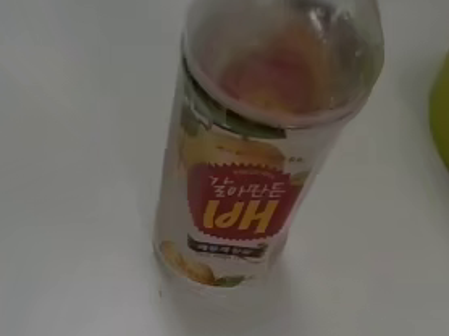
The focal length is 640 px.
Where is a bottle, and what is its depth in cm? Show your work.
Location: (273, 60)
Endpoints: (190, 11), (366, 100)
Span in pixels = sqrt((366 - 190)^2 + (100 - 11)^2) = 197 px
Actual span ≈ 6.3 cm
Distance from the camera = focal length * actual span / span in pixels = 640 * 6.3 / 197 = 20.5 cm
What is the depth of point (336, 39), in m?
0.18
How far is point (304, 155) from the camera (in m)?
0.22
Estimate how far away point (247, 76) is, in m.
0.19
